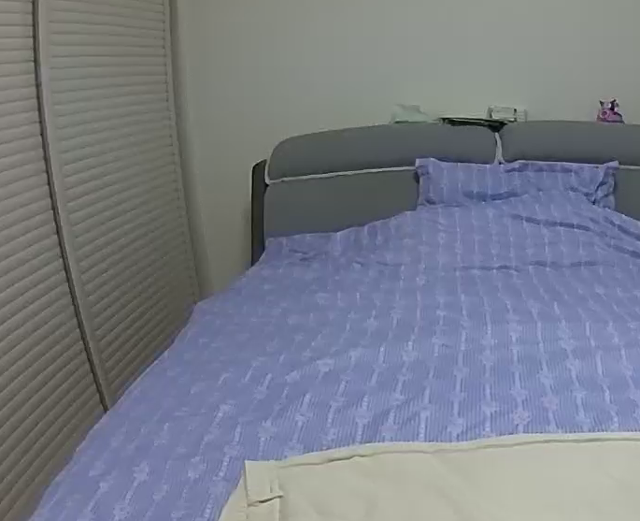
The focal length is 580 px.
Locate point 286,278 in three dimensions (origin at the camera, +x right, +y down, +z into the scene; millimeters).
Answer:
(-98, 50, 1694)

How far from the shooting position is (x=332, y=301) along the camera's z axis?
1428mm

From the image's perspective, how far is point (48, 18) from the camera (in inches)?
63.91

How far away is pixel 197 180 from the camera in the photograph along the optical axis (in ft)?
8.525

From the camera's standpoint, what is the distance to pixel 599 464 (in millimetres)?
658

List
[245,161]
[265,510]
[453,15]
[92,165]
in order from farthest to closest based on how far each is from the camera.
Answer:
[245,161]
[453,15]
[92,165]
[265,510]

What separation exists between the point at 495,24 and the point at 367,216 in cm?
97.0

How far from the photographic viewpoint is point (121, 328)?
2.049m

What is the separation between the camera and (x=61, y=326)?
172.4 cm

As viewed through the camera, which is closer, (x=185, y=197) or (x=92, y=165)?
(x=92, y=165)

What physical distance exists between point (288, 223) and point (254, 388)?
1.189 m

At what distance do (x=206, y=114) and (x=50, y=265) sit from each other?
42.54 inches

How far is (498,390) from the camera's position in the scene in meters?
0.893

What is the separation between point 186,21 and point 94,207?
101.8cm

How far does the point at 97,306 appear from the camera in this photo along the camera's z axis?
1920mm

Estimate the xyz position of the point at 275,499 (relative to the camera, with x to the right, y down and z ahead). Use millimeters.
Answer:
(-67, 305, 703)

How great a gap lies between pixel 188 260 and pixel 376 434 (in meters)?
1.917

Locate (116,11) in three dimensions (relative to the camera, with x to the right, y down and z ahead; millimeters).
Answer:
(-823, -997, 2000)

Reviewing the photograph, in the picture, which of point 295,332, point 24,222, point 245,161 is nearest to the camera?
point 295,332

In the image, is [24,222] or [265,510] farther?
[24,222]

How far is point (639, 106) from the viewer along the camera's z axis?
2.060m

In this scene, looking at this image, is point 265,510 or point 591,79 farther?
point 591,79

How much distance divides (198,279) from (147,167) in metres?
0.644
